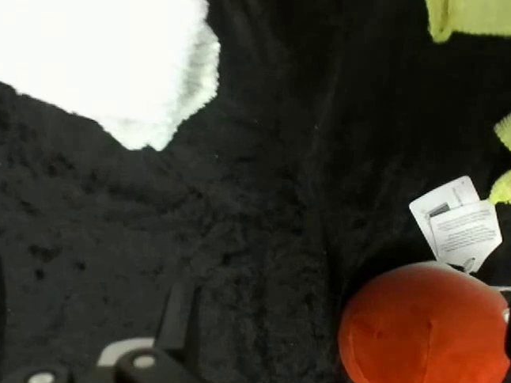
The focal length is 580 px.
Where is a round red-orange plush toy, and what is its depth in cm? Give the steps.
Pixel: (424, 326)
Endpoints: (348, 303), (505, 375)
Span in the image = sqrt((505 - 348)**2 + (375 - 303)**2) = 173 px
Physical span ~ 7.6 cm
Distance from the camera = focal length * physical span / span in the image = 580 * 7.6 / 173 = 25.5 cm
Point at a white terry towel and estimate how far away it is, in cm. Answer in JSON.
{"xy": [70, 13], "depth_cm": 19.7}
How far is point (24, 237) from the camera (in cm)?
31.3
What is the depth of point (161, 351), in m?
0.118
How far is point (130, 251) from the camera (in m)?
0.315
